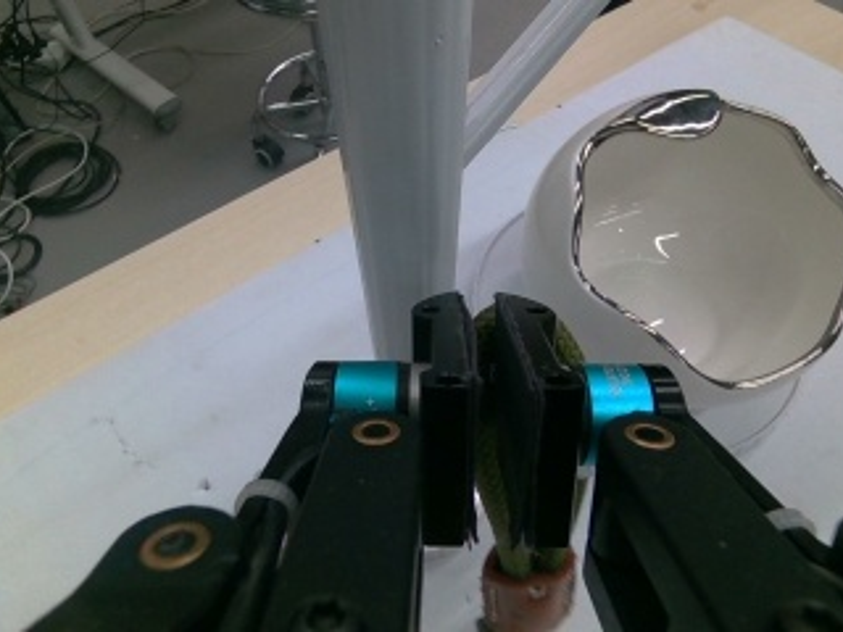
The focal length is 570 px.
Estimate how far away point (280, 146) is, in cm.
126.9
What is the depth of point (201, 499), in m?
0.256
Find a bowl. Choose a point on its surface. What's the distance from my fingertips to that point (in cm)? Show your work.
Where the fingertips would meet: pixel (476, 348), depth: about 11.2 cm
Bowl: pixel (694, 243), depth: about 27.3 cm
Ahead = object depth - fingertip depth = 27.3 - 11.2 = 16.1 cm
Right of the fingertips: about 12.0 cm
Down from the fingertips: about -4.1 cm
Straight-line distance = sqrt(ahead^2 + right^2 + down^2) = sqrt(16.1^2 + 12.0^2 + (-4.1)^2) = 20.5 cm
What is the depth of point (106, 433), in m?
0.273
